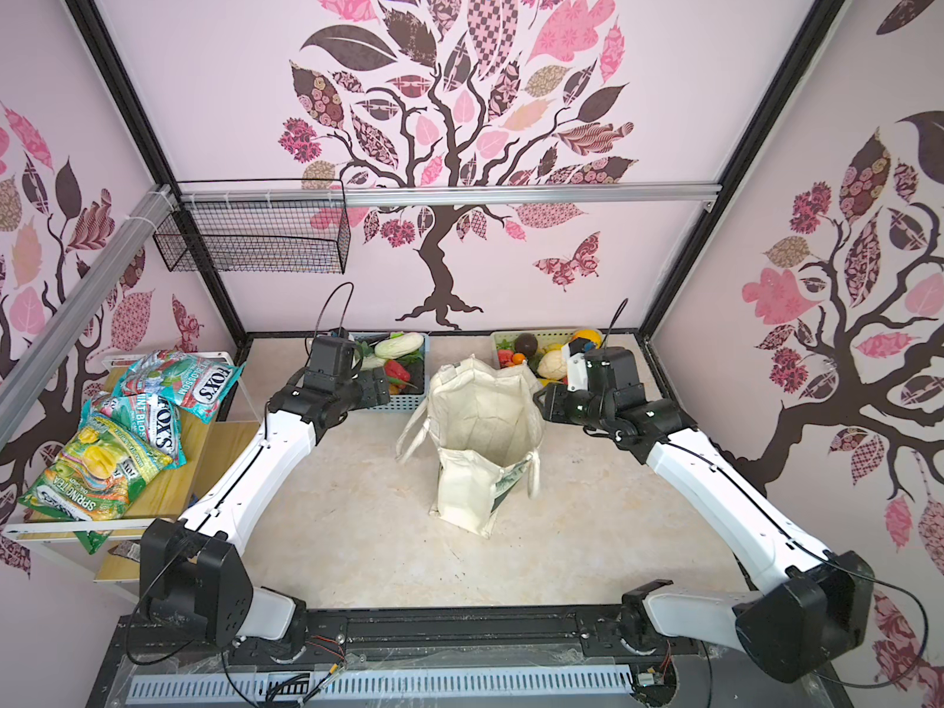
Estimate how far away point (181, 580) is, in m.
0.444
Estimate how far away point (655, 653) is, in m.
0.735
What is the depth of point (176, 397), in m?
0.611
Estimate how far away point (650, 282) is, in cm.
118.7
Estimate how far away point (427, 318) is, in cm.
123.1
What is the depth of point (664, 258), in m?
1.124
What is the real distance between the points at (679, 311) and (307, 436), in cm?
106.3
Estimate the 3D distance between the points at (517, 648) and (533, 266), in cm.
85.8
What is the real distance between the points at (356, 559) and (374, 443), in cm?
25.7
